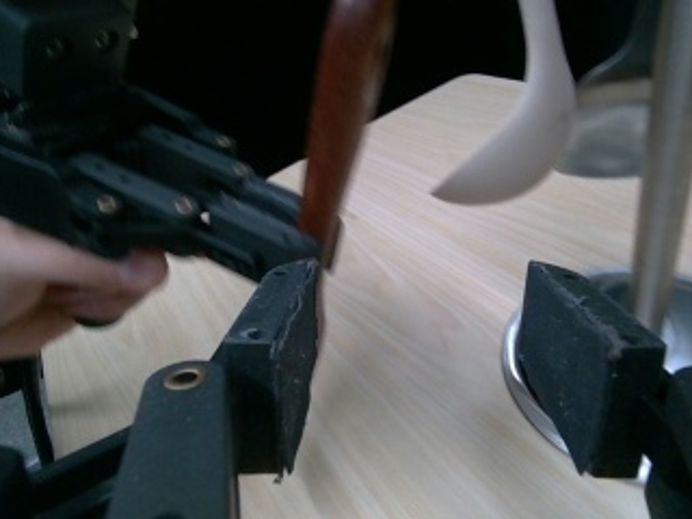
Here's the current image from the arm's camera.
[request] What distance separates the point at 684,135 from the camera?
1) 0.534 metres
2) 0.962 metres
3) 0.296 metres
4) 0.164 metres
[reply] 4)
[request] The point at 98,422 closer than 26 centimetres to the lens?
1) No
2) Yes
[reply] 1)
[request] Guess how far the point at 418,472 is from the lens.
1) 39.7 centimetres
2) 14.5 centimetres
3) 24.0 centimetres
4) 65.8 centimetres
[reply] 3)
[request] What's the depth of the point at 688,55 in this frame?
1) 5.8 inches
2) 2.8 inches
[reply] 1)
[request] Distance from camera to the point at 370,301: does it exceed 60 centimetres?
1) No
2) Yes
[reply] 1)
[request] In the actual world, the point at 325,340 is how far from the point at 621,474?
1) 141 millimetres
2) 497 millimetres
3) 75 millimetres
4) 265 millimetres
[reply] 4)
